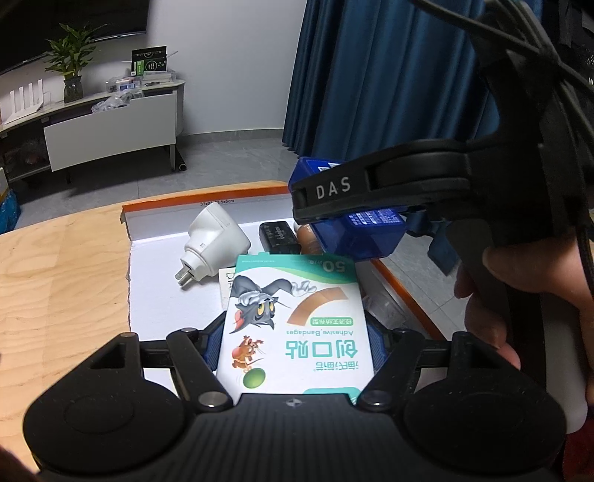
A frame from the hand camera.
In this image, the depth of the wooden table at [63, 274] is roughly 9 inches.
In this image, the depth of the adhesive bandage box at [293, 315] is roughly 5 inches.
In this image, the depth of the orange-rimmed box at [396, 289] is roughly 10 inches.
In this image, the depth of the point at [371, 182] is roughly 4 inches.
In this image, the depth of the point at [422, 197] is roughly 4 inches.
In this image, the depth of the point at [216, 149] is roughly 62 inches.
